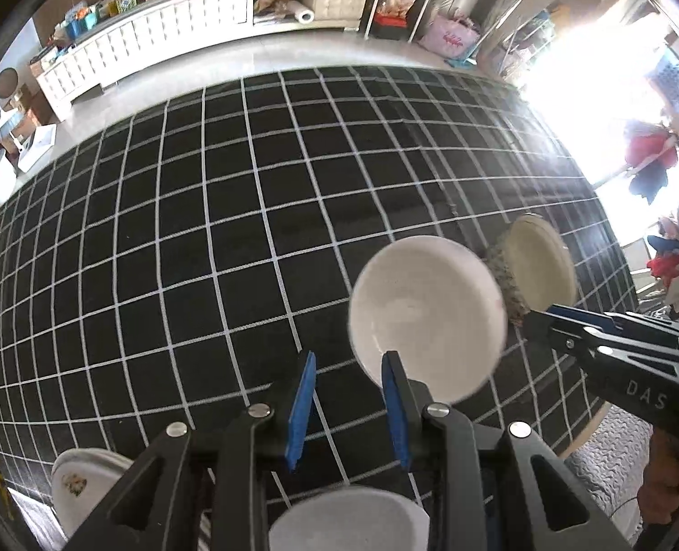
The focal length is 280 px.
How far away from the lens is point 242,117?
261 millimetres

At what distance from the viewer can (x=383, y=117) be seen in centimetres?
29.1

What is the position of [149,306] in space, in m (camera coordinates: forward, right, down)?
(0.190, -0.158, 0.025)

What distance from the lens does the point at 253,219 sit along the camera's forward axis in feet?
0.744

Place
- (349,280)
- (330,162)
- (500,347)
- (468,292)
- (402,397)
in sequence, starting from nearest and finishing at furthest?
(402,397)
(500,347)
(468,292)
(349,280)
(330,162)

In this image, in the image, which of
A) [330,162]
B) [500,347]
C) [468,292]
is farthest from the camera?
[330,162]

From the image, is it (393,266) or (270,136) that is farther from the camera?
(270,136)

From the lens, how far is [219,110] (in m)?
0.261

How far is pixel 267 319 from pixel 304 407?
124mm

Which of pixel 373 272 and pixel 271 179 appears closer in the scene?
pixel 373 272

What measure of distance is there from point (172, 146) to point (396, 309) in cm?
28.4

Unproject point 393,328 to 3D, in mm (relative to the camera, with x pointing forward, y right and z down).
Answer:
(199, 40, 39)

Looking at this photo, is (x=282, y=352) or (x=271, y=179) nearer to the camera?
(x=282, y=352)

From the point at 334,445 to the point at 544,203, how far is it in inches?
15.38

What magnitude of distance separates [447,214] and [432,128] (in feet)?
0.429

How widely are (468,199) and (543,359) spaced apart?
197mm

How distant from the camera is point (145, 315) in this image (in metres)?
0.187

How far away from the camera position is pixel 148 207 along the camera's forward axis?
0.705 feet

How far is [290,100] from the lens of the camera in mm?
279

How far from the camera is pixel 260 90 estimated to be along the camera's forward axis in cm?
28.0

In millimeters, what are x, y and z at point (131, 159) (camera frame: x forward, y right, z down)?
(227, -236, -134)

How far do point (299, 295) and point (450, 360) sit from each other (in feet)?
0.407

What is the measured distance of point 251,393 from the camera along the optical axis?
0.606 ft
